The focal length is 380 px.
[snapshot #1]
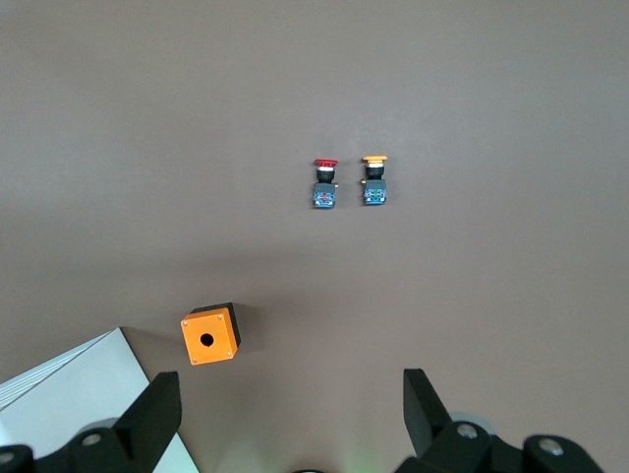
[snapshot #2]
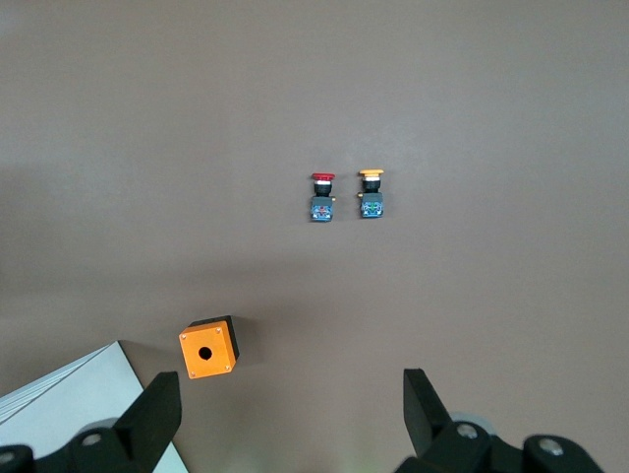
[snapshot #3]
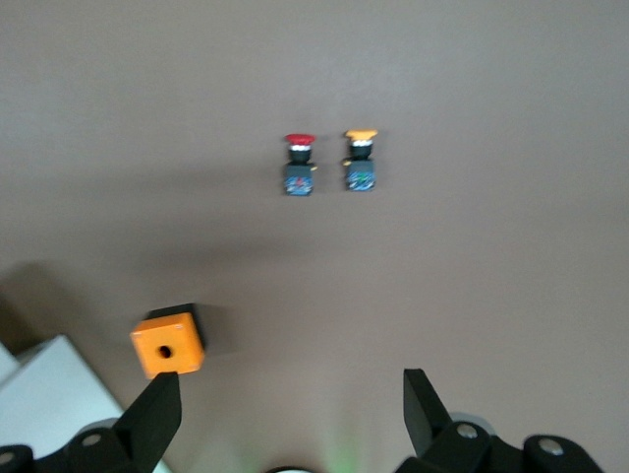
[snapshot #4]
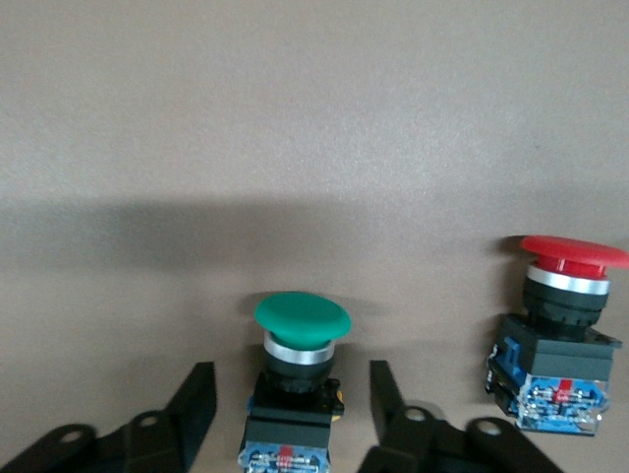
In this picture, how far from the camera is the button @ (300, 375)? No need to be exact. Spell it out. One hundred forty-three millimetres
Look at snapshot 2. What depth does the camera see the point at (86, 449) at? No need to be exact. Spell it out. Ninety-nine millimetres
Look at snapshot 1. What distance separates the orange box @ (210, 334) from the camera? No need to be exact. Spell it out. Six hundred ten millimetres
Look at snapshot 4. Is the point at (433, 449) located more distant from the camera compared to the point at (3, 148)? No
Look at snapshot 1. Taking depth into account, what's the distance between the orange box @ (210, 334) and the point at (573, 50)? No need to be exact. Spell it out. Seven hundred thirty-four millimetres
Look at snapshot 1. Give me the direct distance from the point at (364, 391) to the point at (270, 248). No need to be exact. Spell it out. Three hundred nine millimetres
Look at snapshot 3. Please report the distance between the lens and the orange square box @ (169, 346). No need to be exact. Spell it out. Five hundred twenty-three millimetres
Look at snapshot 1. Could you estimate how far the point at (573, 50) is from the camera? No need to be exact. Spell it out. Five hundred ninety-eight millimetres
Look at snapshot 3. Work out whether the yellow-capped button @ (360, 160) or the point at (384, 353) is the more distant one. The point at (384, 353)
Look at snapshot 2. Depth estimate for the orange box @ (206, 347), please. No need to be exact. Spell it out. Six hundred twenty-two millimetres
